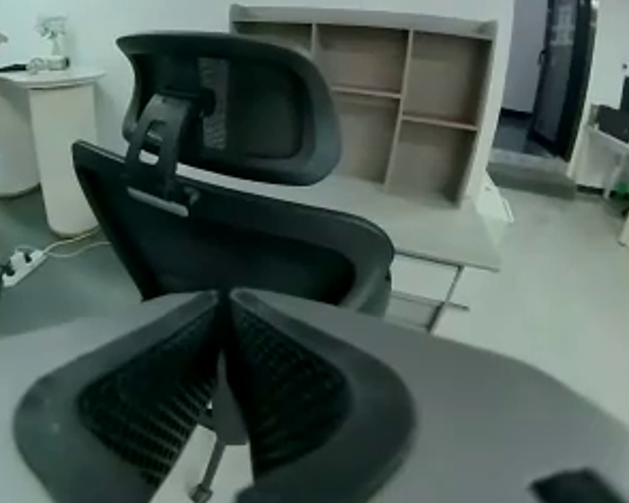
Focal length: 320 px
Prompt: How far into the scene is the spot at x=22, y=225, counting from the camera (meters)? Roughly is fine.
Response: 1.13 meters

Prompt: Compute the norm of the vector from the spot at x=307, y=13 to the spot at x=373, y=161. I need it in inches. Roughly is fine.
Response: 23 inches

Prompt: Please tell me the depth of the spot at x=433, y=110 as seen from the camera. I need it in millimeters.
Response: 1078 millimeters

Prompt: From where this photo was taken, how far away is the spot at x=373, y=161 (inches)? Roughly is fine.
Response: 48 inches

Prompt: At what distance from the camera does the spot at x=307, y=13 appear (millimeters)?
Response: 933 millimeters

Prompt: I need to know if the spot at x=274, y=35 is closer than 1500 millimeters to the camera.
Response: Yes

